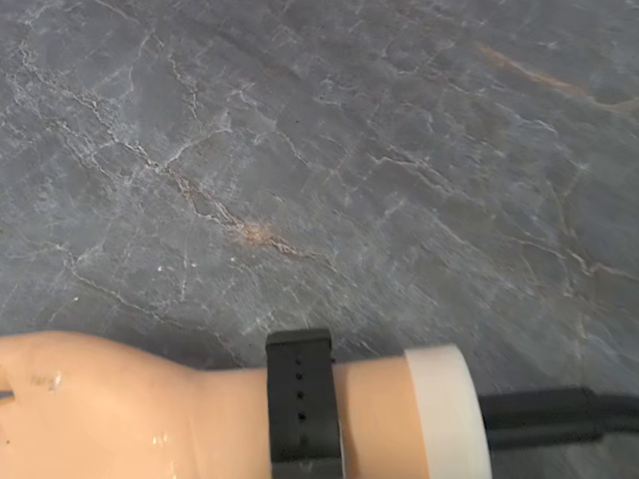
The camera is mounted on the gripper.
The spot at (158, 285) appears at a camera distance of 22.5 cm.
The extra depth of the spot at (72, 149) over the spot at (370, 412) is 11.4 cm.
In this photo, of the spot at (389, 444) and the spot at (424, 203), the one closer to the camera is the spot at (389, 444).
The actual distance between the spot at (158, 285) and the spot at (81, 187) is close to 6.9 cm.
The spot at (572, 214) is at a depth of 24.5 cm.
The estimated depth of the spot at (81, 187) from the camera is 24.8 cm.
